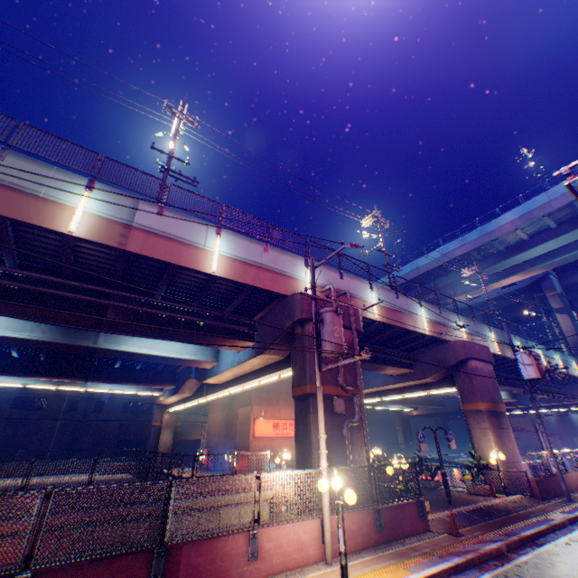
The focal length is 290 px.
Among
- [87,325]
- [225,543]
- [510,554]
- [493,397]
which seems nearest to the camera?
[225,543]

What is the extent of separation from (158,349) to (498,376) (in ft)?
109

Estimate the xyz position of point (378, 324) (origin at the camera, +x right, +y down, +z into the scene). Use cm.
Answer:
(558, 222, 1795)

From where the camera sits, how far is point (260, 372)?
57.7 ft

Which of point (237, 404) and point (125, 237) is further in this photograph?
point (237, 404)

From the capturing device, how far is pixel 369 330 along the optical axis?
64.3 ft

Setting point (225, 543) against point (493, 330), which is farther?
point (493, 330)

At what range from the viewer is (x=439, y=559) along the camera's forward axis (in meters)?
8.18

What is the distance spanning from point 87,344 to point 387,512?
54.7 ft

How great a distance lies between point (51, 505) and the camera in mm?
5559

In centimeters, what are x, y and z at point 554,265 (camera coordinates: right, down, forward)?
(3509, -316, 3812)

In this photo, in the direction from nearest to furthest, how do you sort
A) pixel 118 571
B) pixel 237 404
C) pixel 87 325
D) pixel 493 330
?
pixel 118 571 → pixel 87 325 → pixel 493 330 → pixel 237 404

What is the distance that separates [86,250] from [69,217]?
1465 mm

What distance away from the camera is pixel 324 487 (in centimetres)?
738

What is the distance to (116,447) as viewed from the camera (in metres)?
43.1

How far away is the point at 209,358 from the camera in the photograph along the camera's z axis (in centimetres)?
1977

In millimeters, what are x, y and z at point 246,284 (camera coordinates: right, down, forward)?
(-1941, -225, 13078)

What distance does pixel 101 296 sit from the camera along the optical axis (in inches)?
500

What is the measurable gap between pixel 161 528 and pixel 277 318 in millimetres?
9251

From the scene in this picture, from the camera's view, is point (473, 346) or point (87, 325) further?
point (473, 346)

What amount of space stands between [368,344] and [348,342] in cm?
731

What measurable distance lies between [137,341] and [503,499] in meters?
21.6

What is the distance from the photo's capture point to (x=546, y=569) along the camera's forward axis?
8.01m
